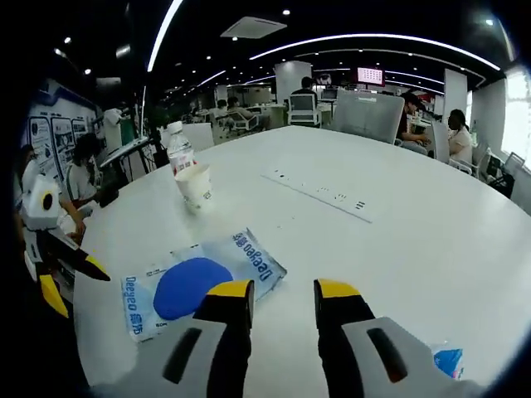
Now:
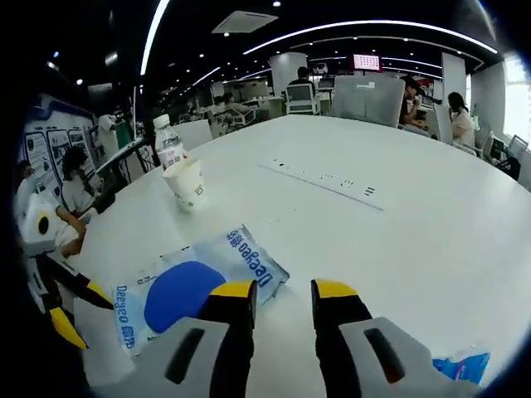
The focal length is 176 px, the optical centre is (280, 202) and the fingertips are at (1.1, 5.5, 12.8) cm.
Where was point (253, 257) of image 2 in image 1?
[256, 256]
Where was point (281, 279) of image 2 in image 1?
[280, 275]
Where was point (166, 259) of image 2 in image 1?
[176, 254]
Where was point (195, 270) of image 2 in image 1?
[204, 265]
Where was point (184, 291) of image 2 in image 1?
[194, 283]
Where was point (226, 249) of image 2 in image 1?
[232, 249]
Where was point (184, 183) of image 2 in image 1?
[194, 188]
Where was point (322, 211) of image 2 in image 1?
[317, 221]
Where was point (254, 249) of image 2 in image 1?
[257, 249]
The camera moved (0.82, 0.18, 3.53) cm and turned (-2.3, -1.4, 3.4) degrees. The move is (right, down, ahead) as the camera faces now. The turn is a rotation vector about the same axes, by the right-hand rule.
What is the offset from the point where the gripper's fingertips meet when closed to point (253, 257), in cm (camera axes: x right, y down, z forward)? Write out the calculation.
In image 1: (256, 256)
Lens distortion: small
With the camera's turn undone = (256, 256) rotated by (2.3, 1.4, -3.4) degrees = (264, 249)
Shift in x = 264 - 253 = 11 px
Pixels from centre = 264 - 280 = -16 px
Depth = (focal length × move right - pixels from centre × move ahead) / shift = (176 × 0.82 - (-16) × 3.53) / 11 = (144.32 - (-56.48)) / 11 = 200.8 / 11 = 18.3 cm
Right of the camera ≈ -2.9 cm
Down from the camera ≈ 6.0 cm
From the fingertips = (right, down, depth) - fingertips = (-2.9, 6.0, 18.3) - (1.1, 5.5, 12.8) = (-4.0, 0.5, 5.5) cm
Between the fingers? no
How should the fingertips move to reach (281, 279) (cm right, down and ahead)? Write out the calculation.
In image 1: (280, 275)
Lens distortion: too large to triangulate
Depth by eye ≈ 15.2 cm
Right of the camera ≈ 0.1 cm
Down from the camera ≈ 7.2 cm
From the fingertips = (right, down, depth) - fingertips = (0.1, 7.2, 15.2) - (1.1, 5.5, 12.8) = (-1.0, 1.7, 2.4) cm
Between the fingers? no
